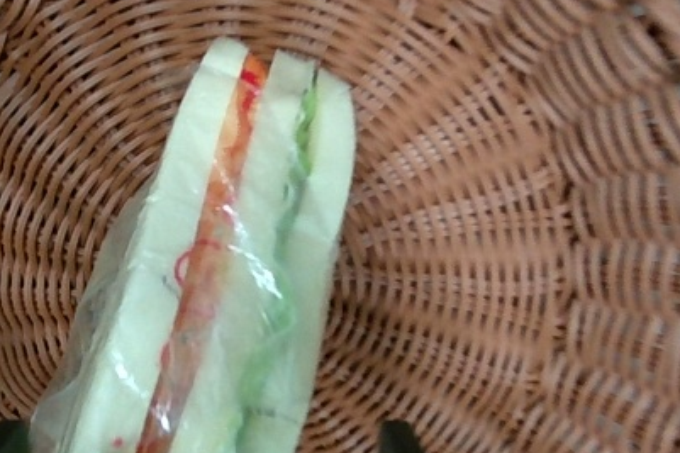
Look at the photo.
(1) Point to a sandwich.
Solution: x=212, y=372
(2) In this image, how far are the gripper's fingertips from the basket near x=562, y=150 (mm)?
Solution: 139
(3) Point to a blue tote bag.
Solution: not in the image
